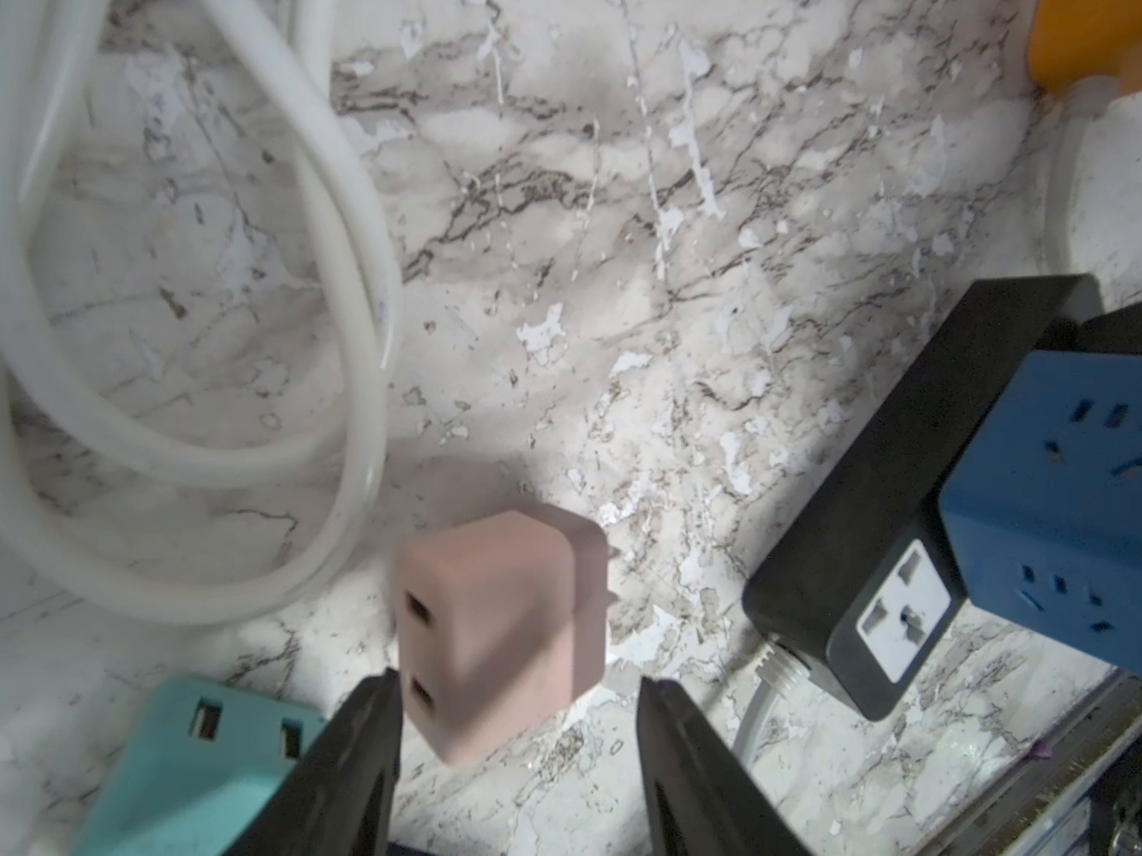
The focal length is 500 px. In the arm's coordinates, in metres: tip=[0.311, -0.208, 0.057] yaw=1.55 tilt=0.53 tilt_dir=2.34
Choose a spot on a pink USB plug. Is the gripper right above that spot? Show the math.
Pink USB plug: pixel (502, 584)
Spot straight below the gripper: (502, 679)
Gap right in the picture ≈ 0.000 m
Gap up in the picture ≈ 0.019 m
Picture right, in the arm's axes = (cos(yaw), sin(yaw)) = (cos(1.55), sin(1.55)) = (0.021, 1.000)
Picture up, in the arm's axes = (-sin(yaw), cos(yaw)) = (-1.000, 0.021)
Move = gap right * picture right + gap up * picture up = 0.000 * (0.021, 1.000) + 0.019 * (-1.000, 0.021) = (-0.019, 0.000) m
Goal = tip + move = (0.311, -0.208) + (-0.019, 0.000) = (0.292, -0.208) m
Distance to move = sqrt((-0.019)^2 + 0.000^2) = 0.019 m
Lined up (within 0.02 m)? 0.019 < 0.02, so yes
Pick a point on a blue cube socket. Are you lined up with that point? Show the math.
Blue cube socket: pixel (1083, 494)
Spot straight below the gripper: (502, 679)
Gap right in the picture ≈ 0.147 m
Gap up in the picture ≈ 0.029 m
Picture right, in the arm's axes = (cos(yaw), sin(yaw)) = (cos(1.55), sin(1.55)) = (0.021, 1.000)
Picture up, in the arm's axes = (-sin(yaw), cos(yaw)) = (-1.000, 0.021)
Move = gap right * picture right + gap up * picture up = 0.147 * (0.021, 1.000) + 0.029 * (-1.000, 0.021) = (-0.026, 0.148) m
Goal = tip + move = (0.311, -0.208) + (-0.026, 0.148) = (0.285, -0.060) m
Distance to move = sqrt((-0.026)^2 + 0.148^2) = 0.150 m
Lined up (within 0.02 m)? 0.150 >= 0.02, so no
